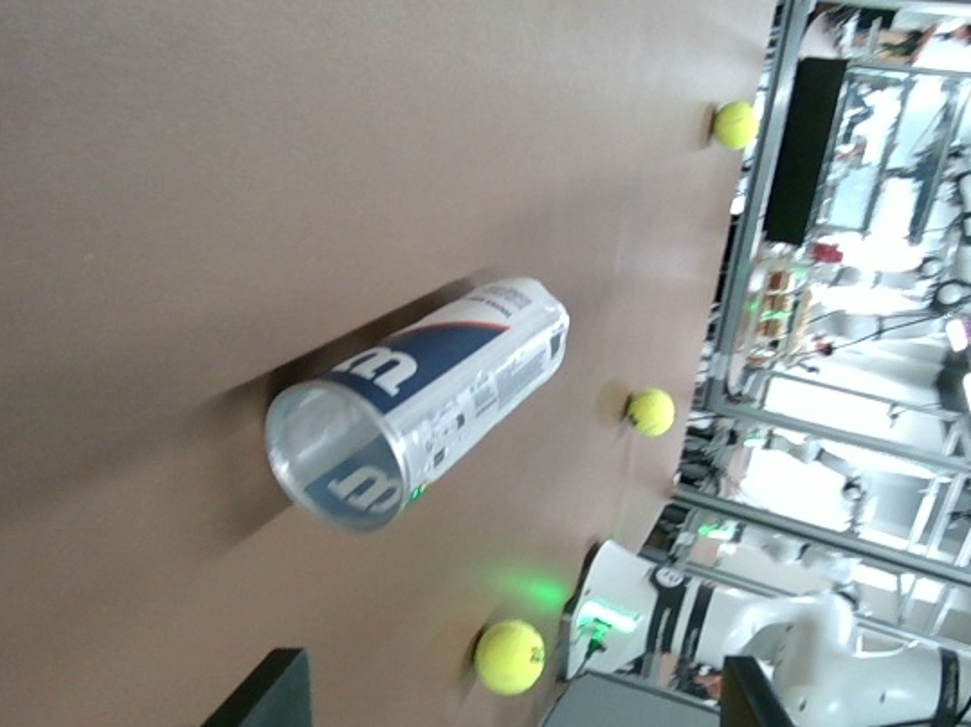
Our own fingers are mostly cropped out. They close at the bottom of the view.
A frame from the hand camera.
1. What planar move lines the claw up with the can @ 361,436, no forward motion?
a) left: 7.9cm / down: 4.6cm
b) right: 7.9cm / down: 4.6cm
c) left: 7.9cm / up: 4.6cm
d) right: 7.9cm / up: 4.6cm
c) left: 7.9cm / up: 4.6cm
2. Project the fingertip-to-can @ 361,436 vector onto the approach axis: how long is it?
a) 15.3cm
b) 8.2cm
a) 15.3cm
